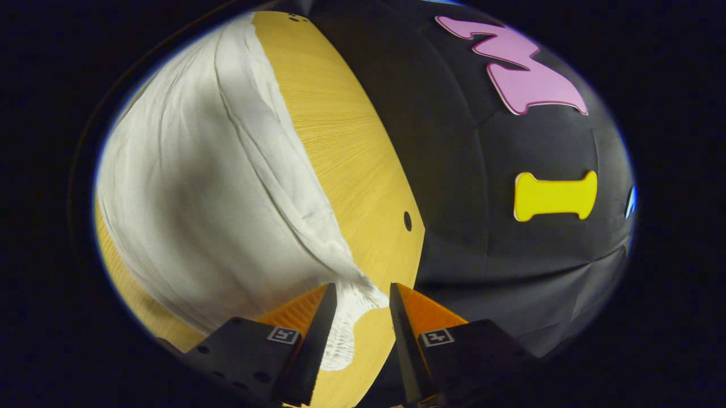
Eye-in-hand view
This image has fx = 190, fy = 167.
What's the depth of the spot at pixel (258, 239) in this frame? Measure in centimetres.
The camera is 12.2 centimetres from the spot at pixel (258, 239).

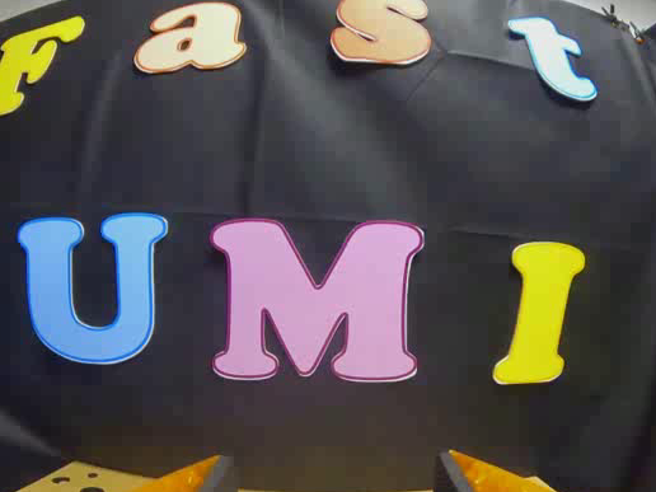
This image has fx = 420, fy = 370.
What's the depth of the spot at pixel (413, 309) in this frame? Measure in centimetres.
The camera is 67.6 centimetres from the spot at pixel (413, 309).

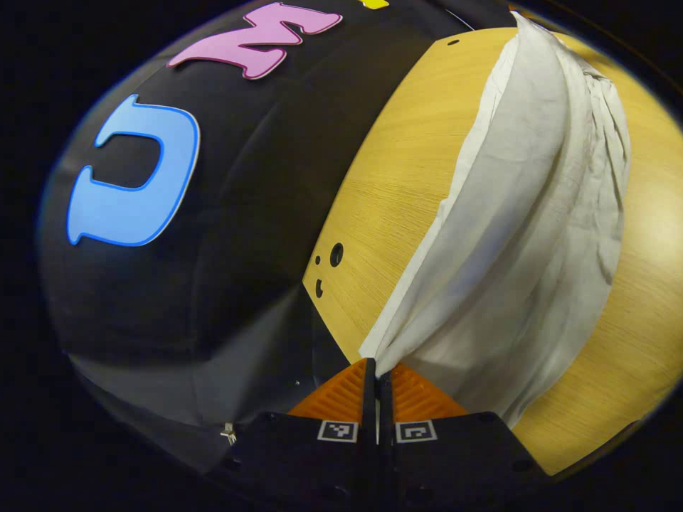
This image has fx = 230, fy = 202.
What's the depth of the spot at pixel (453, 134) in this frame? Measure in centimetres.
The camera is 29.3 centimetres from the spot at pixel (453, 134).

